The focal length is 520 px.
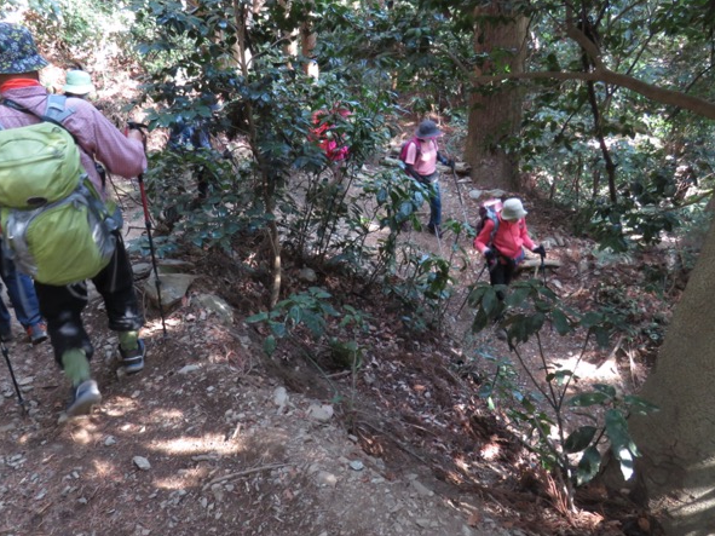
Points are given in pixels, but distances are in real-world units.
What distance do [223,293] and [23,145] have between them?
2.29 meters

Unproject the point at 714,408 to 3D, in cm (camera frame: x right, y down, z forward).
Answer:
(178, 70, 275)

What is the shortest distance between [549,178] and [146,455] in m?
10.7

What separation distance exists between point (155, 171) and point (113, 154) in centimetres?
132

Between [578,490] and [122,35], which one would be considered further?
[122,35]

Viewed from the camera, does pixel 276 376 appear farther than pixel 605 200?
No

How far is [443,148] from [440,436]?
31.3 feet

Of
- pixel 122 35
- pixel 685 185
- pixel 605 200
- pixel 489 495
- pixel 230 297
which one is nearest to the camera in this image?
pixel 489 495

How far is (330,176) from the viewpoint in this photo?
17.4 ft

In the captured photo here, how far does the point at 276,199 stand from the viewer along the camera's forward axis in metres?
4.44

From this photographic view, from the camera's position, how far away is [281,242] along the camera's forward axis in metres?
5.48

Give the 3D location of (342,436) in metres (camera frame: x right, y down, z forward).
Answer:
(-0.09, 1.02, 3.14)

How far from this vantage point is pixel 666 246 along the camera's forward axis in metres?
9.16

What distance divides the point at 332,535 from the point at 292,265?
3337mm

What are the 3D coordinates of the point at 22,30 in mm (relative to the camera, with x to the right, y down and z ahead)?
(-1772, -1254, 2595)

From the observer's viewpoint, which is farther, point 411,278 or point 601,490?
point 411,278

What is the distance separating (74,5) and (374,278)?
9.63 m

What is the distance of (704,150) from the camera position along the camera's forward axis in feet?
28.7

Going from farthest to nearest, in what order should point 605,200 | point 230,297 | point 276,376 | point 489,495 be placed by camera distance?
point 605,200
point 230,297
point 276,376
point 489,495

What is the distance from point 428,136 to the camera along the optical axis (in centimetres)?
751

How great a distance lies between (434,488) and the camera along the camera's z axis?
2998 mm

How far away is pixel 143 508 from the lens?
257 centimetres

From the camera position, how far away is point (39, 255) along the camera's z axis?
2.41m
